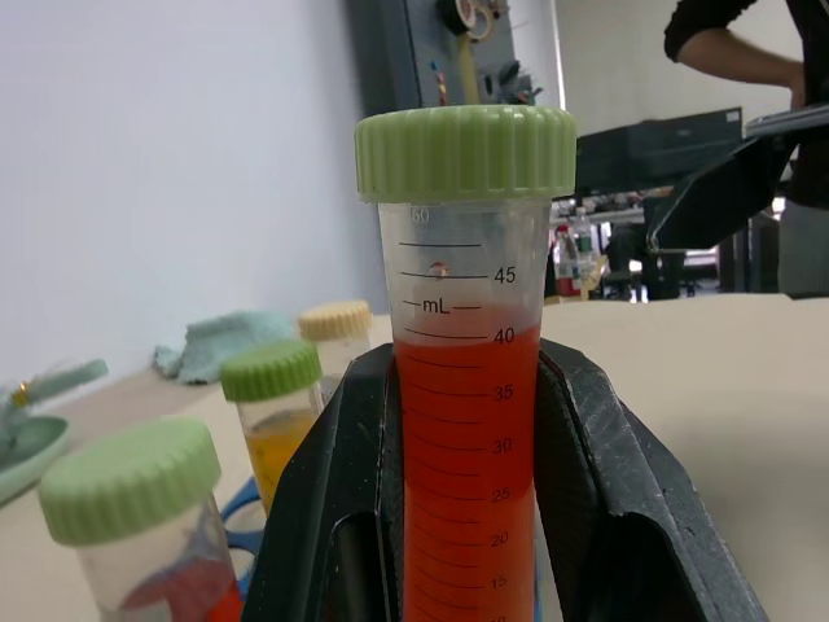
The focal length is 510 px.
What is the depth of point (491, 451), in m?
0.082
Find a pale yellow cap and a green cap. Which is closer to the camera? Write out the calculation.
Pale yellow cap: at (338, 320), depth ≈ 23.2 cm
Green cap: at (108, 493), depth ≈ 9.8 cm
Compare the depths: 9.8 < 23.2
Closer: green cap
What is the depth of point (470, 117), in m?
0.065
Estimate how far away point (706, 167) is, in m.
0.187
